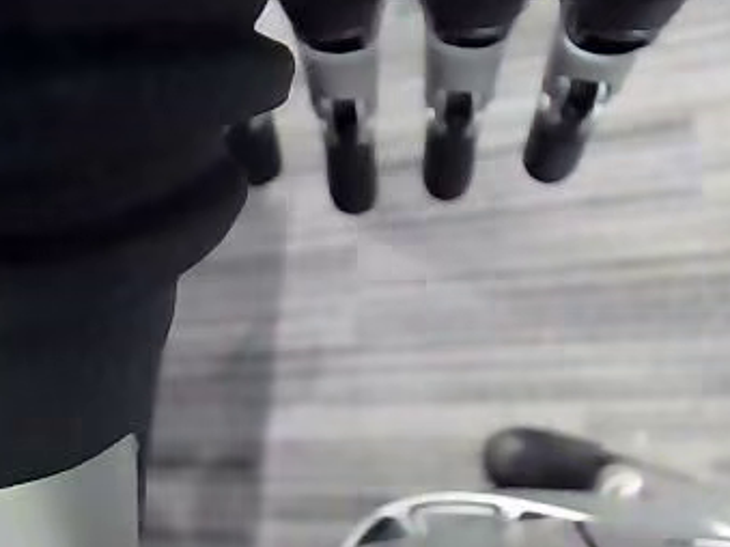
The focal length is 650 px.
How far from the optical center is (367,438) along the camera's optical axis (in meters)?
0.604

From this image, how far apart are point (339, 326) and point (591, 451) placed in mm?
260

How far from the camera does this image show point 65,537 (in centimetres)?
7.4

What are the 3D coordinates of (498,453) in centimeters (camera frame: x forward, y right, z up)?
(55.4, 11.5, -15.4)

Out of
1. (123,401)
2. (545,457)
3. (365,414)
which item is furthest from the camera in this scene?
(365,414)

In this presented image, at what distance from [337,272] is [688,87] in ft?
1.231

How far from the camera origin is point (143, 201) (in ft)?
0.202

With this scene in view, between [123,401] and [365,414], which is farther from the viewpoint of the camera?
[365,414]

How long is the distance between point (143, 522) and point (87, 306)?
0.680 meters

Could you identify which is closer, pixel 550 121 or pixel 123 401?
pixel 123 401

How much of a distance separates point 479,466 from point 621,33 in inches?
19.69

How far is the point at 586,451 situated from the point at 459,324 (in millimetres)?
155

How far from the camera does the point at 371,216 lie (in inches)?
26.33

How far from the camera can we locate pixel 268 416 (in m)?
0.649

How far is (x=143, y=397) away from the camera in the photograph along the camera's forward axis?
0.261ft

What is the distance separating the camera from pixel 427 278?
24.65 inches

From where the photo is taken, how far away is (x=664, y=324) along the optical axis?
534mm

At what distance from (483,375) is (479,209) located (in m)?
0.160

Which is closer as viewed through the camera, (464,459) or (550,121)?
(550,121)

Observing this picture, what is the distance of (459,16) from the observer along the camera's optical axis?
0.095 metres

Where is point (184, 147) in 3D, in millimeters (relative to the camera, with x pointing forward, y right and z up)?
(60, -16, 11)

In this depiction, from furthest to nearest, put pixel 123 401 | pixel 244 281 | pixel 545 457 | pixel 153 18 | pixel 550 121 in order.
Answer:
1. pixel 244 281
2. pixel 545 457
3. pixel 550 121
4. pixel 123 401
5. pixel 153 18

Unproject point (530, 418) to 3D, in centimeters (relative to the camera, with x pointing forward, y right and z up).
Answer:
(55.4, 14.3, -12.5)
